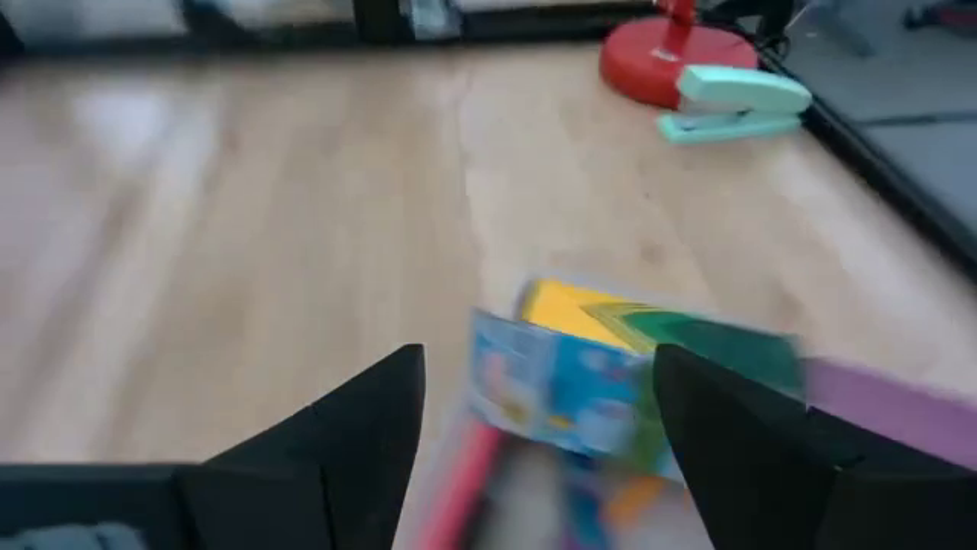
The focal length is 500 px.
Operator check: the mint-green stapler near <741, 101> left or right of TCP? Tell me briefly.
Right, I think.
tcp to the mint-green stapler near <741, 101> along the approach axis, how far
(Unit: cm) Round it. Tell me briefly.
About 32 cm.
How big a vertical shift, in the tool frame, aims the gripper at the mint-green stapler near <741, 101>, in cm? Round it. Tell me briefly.
Target offset 5 cm up.
